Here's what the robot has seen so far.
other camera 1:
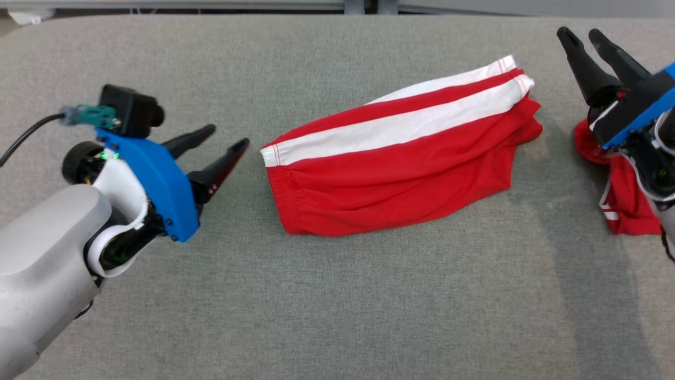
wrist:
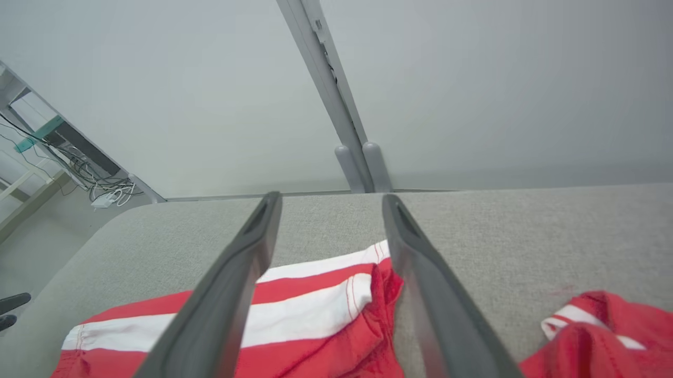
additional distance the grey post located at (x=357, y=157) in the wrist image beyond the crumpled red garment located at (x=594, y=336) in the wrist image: 52.2 centimeters
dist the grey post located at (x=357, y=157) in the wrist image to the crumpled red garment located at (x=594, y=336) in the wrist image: 54.6 centimeters
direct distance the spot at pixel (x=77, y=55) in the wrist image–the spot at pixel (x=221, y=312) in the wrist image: 97.6 centimeters
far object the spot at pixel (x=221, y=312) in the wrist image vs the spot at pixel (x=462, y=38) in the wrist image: the spot at pixel (x=462, y=38) in the wrist image
